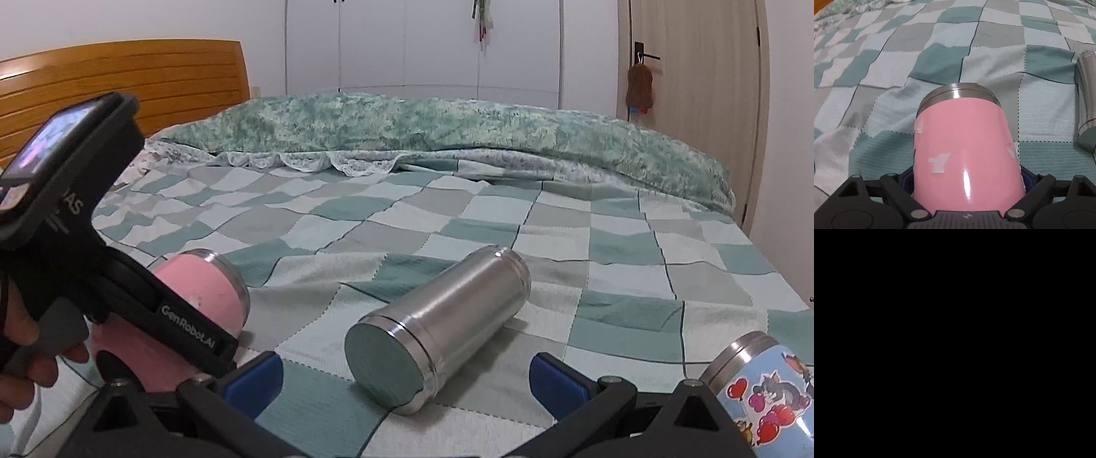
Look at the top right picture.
How far from the pink cup at [967, 145] is pixel [842, 80]? (Unit: centimeters)
Answer:
roughly 32.9 cm
How far from pixel [879, 215] is pixel [849, 52]? (Unit: centimeters)
Answer:
roughly 45.6 cm
How far from pixel [1085, 118] is pixel [1082, 132]? (Unit: centimeters)
Answer:
roughly 1.7 cm
How far from pixel [924, 46] is pixel [931, 149]? (Unit: centimeters)
Answer:
roughly 25.9 cm
Which would the camera see as farther away: pixel [931, 149] or pixel [849, 52]?
Answer:
My answer is pixel [849, 52].
Quick one: pixel [879, 215] or the pink cup at [967, 145], which is farther out from the camera?
Answer:
The pink cup at [967, 145] is deeper.
Camera-to-pixel [842, 80] range? (Unit: centimeters)
Answer:
28.9 cm from the camera.
